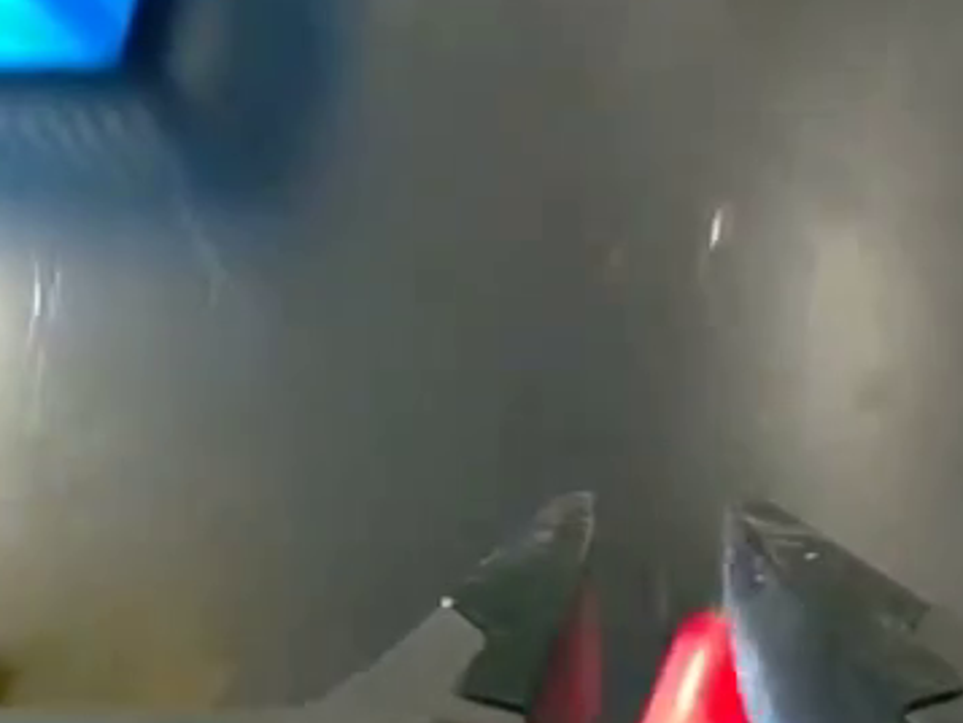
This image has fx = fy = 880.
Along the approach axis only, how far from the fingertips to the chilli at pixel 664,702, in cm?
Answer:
about 0.9 centimeters
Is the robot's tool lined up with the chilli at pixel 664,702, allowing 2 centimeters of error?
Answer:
no
